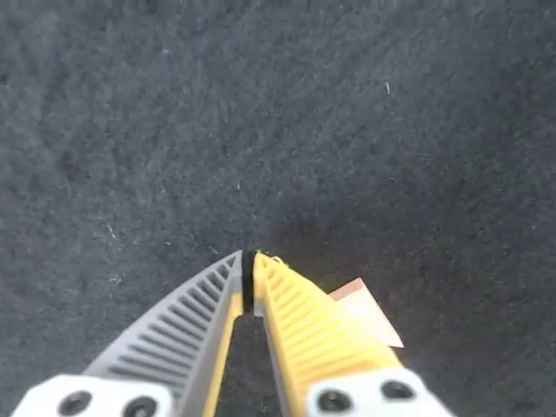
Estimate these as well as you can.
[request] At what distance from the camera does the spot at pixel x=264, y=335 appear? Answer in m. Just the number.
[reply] 0.154
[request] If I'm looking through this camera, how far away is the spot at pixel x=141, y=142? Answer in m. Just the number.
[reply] 0.125
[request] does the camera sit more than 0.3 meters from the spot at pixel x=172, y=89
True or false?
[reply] false
